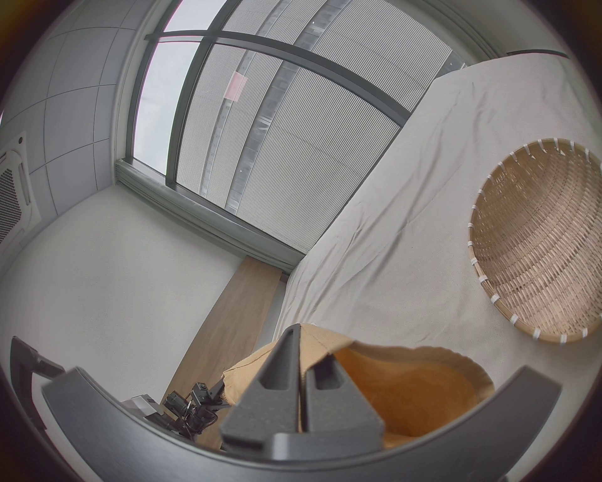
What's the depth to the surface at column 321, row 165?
111.8 cm
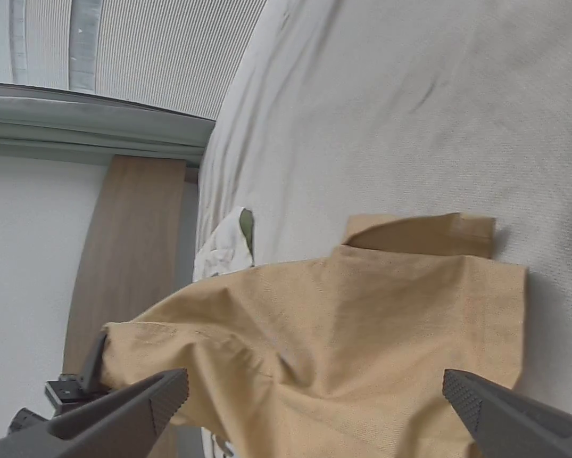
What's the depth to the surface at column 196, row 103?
127.7 cm
